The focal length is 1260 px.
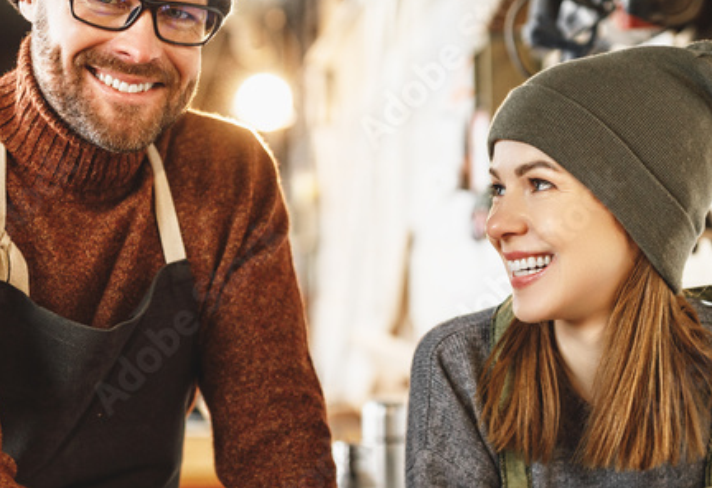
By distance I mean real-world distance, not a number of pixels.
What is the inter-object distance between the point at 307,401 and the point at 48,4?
22.5 inches

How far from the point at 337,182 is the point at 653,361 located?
19.0 feet

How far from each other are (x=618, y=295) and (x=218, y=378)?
50cm

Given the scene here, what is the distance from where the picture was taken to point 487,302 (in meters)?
3.96

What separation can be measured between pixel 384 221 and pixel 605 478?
4.47 meters

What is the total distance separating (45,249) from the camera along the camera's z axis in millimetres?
1517

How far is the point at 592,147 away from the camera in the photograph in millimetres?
1460

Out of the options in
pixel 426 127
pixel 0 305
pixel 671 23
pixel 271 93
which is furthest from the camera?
pixel 271 93

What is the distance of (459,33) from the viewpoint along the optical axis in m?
4.36

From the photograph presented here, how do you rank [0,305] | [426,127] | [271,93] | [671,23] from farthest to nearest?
[271,93] → [426,127] → [671,23] → [0,305]

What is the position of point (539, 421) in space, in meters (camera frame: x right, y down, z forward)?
(0.21, 0.21, 1.47)

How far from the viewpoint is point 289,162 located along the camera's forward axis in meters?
9.43

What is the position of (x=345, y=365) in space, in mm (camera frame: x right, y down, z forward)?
(-57, 641, 6628)

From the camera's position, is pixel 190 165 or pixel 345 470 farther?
pixel 345 470

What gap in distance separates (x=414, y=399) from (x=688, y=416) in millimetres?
321

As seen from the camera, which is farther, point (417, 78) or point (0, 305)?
point (417, 78)

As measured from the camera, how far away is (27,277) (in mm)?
1486

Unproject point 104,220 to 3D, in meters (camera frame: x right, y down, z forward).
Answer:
(-0.31, -0.03, 1.55)

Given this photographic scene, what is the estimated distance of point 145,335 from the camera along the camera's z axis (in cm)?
151

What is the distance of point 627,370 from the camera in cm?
145

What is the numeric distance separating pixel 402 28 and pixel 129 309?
13.4 ft

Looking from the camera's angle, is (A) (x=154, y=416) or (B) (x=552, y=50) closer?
(A) (x=154, y=416)

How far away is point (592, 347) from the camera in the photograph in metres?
1.52
